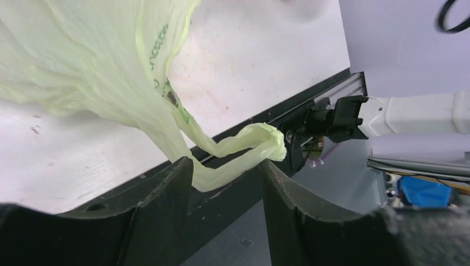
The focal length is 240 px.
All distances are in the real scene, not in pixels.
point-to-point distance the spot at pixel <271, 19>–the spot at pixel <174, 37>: 0.302 metres
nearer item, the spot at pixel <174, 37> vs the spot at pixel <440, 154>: The spot at pixel <174, 37>
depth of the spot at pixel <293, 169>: 0.555 metres
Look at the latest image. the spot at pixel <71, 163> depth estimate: 0.304 metres
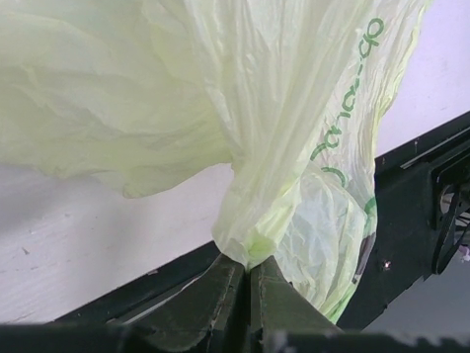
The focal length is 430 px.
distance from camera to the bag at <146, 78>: 0.213 metres
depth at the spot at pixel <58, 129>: 0.209 metres
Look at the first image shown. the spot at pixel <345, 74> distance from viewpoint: 0.696 metres
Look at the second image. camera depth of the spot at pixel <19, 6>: 0.192 metres
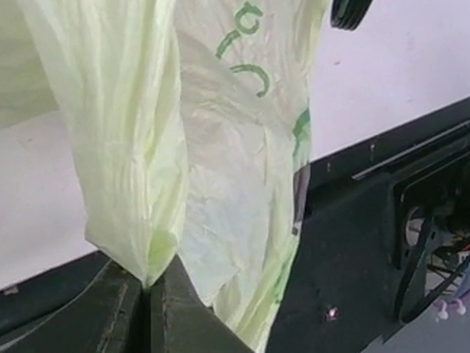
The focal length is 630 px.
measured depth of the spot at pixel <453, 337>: 0.607 metres
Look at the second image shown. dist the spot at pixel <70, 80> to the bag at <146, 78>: 0.034 metres
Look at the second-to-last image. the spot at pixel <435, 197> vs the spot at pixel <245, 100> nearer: The spot at pixel <245, 100>
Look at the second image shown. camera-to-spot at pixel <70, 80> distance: 0.205 metres
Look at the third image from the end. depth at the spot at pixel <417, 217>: 0.032 metres
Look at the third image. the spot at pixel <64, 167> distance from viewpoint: 0.266 metres
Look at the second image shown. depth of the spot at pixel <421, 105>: 0.386 metres
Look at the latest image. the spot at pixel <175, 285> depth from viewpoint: 0.113 metres
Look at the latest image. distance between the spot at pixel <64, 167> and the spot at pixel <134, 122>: 0.165 metres
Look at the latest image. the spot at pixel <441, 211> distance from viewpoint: 0.517 metres
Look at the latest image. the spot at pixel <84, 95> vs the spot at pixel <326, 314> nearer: The spot at pixel <84, 95>
